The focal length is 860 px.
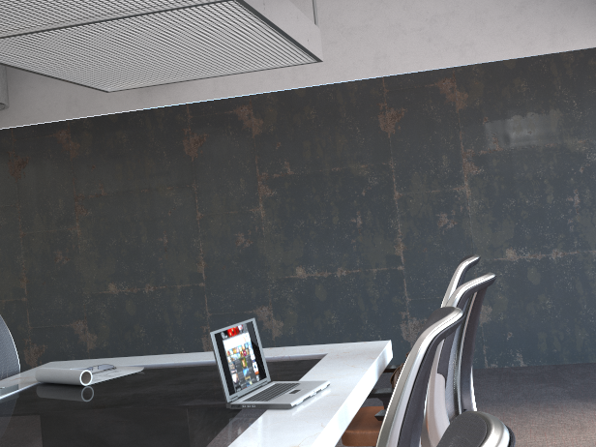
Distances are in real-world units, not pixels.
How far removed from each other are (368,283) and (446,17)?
7.77 ft

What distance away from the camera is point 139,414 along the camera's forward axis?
3206mm

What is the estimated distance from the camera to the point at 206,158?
7742 millimetres

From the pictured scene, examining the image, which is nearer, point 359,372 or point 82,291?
point 359,372

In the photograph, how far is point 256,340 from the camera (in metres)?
3.45

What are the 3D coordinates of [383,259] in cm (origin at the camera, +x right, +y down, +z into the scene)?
(73, 31, 741)

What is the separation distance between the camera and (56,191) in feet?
26.5

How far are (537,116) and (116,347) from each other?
4.28 m

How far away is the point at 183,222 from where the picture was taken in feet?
25.6

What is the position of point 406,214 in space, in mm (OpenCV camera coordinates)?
(929, -81, 7351)

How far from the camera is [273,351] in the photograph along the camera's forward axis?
4365 mm

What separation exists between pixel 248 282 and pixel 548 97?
9.91 feet

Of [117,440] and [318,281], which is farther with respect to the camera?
[318,281]

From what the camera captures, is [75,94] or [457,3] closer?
[457,3]

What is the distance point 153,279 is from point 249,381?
15.5ft

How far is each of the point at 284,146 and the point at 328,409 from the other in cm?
479

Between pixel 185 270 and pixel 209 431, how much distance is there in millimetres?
5033

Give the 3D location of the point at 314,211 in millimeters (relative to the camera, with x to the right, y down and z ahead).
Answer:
(148, -108, 7529)

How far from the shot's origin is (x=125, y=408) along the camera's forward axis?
3.34 metres

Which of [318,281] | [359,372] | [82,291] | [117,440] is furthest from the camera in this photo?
[82,291]

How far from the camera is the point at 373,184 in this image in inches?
292

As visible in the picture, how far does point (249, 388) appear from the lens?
3.28 meters

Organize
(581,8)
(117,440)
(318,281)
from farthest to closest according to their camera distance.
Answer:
1. (318,281)
2. (581,8)
3. (117,440)
